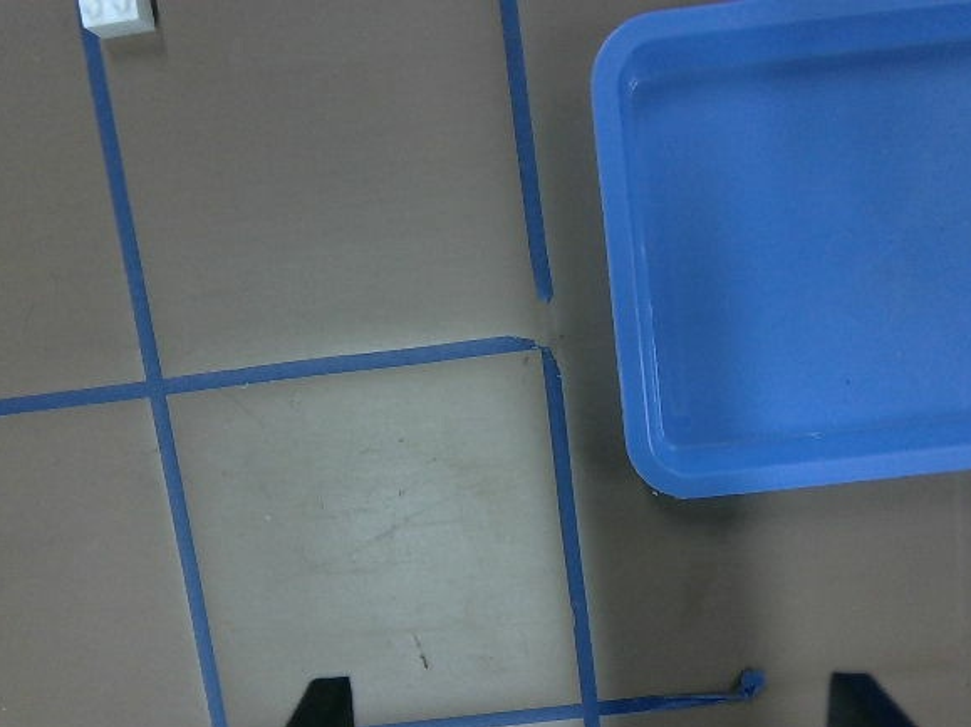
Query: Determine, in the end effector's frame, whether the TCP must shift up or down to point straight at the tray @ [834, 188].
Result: up
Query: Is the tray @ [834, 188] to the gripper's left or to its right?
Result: right
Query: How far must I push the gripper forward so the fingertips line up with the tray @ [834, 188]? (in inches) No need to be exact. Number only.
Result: 12
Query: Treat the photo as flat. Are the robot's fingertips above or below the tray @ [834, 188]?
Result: below
